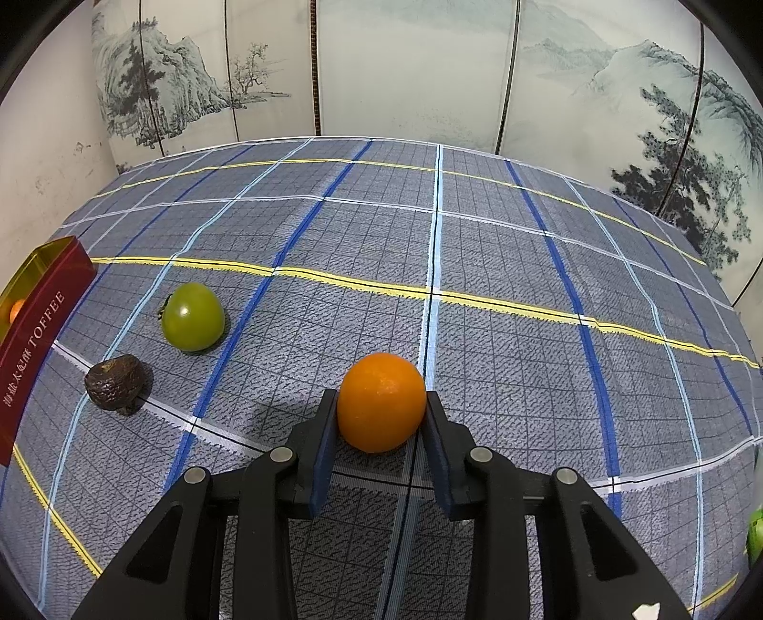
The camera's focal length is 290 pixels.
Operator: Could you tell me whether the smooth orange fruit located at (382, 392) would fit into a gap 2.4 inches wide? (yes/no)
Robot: Yes
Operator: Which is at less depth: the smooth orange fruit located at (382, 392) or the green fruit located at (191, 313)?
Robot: The smooth orange fruit
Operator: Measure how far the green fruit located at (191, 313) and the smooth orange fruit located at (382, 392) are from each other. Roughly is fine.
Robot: Approximately 0.10 metres
